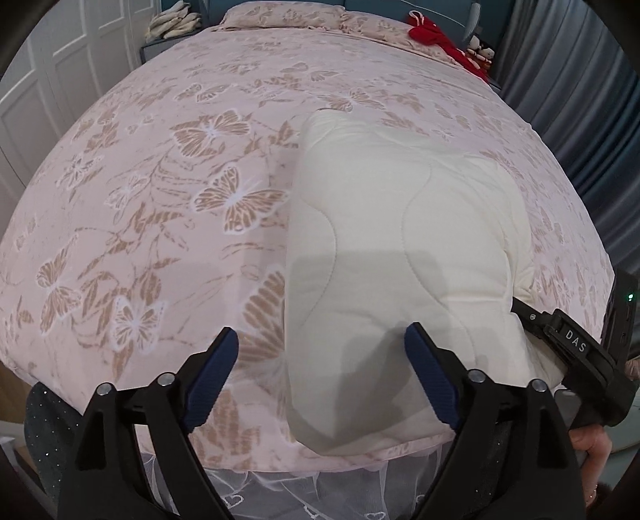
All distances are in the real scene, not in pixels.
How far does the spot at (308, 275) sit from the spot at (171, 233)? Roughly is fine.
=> 18 cm
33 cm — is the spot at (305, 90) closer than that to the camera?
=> no
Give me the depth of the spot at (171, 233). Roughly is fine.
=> 23 cm
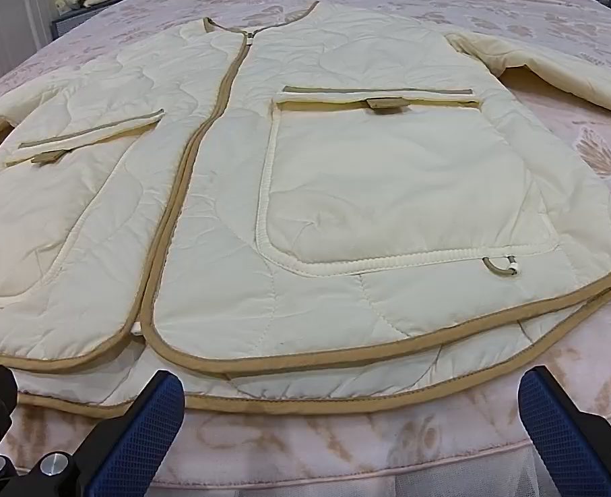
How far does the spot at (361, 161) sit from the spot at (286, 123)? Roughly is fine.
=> 8 cm
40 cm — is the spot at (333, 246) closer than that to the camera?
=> yes
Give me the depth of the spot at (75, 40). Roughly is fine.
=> 80 cm
